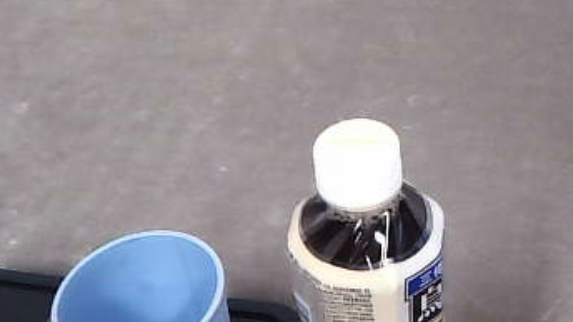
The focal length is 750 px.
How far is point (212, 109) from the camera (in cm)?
62.6
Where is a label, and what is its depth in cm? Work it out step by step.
Pixel: (370, 321)
Opposite edges: (295, 303), (442, 294)
Span in the image = √((442 − 295)² + (303 − 294)²) = 147 px
True span ≈ 5.8 cm
Distance from the camera = focal length × true span ÷ span in the image = 750 × 5.8 ÷ 147 = 29.6 cm
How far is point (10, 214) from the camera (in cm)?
56.7
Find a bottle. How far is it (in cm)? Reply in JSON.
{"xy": [367, 237], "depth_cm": 26.6}
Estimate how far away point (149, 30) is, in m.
0.723
